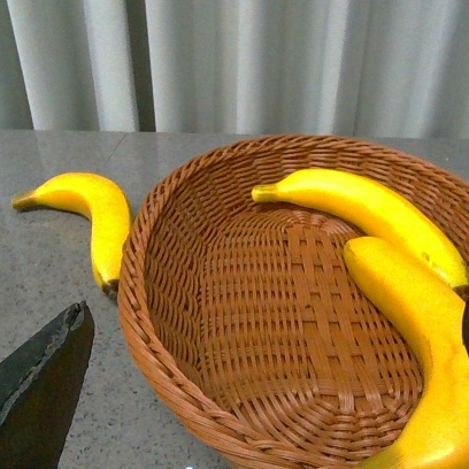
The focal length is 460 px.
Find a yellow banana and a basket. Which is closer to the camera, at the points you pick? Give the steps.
Yellow banana: pixel (360, 200), depth ≈ 38.2 cm
Basket: pixel (251, 330), depth ≈ 29.8 cm
Compare the depths: 29.8 < 38.2
Closer: basket
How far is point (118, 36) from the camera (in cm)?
58.4
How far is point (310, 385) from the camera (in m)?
0.26
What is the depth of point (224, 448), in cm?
17.0
